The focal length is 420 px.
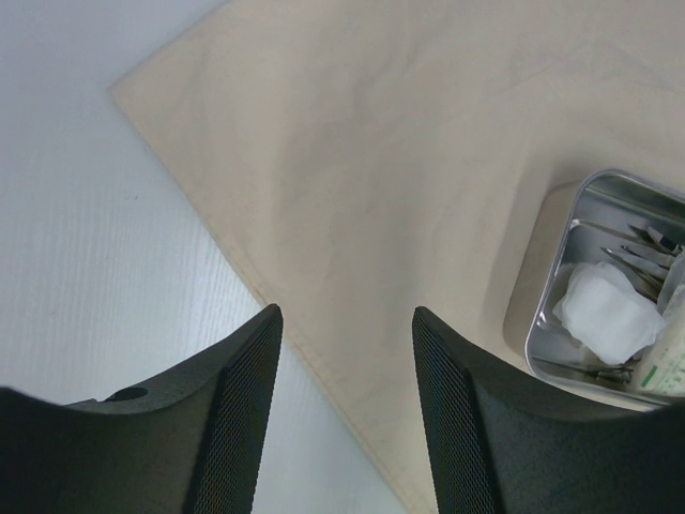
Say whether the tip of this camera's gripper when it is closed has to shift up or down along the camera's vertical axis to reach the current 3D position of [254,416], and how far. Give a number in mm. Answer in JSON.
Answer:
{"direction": "down", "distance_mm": 20}

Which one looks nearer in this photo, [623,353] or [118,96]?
[118,96]

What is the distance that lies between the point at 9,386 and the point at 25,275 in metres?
0.08

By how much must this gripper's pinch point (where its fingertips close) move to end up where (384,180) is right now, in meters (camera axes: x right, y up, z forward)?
(0.027, 0.079, 0.158)

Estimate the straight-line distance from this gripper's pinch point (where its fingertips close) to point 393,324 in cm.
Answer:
17.8

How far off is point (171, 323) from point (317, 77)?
20.2cm

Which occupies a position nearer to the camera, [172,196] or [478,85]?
[172,196]

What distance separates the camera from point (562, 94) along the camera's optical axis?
0.32 m

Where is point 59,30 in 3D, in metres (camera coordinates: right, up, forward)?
(-0.185, 0.147, 0.264)

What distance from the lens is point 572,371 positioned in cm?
35.1

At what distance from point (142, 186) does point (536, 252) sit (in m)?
0.29

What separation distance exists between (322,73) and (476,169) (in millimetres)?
134

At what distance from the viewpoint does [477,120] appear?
31.3 cm

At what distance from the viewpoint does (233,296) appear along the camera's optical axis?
0.982 ft

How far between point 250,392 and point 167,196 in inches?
8.68

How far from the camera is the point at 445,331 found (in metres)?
0.12

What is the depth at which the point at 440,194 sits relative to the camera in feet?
1.03

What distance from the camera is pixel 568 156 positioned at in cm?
32.8

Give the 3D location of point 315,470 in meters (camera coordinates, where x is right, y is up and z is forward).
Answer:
(-0.027, -0.165, 0.326)

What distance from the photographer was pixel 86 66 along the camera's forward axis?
268mm

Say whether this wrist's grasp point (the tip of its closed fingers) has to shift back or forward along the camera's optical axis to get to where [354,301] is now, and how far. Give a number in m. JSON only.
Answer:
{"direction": "forward", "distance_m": 0.165}

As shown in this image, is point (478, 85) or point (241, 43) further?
point (478, 85)

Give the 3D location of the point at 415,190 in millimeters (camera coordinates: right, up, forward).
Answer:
(49, 52, 311)

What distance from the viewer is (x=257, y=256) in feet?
0.98

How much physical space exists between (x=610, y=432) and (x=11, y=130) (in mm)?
346
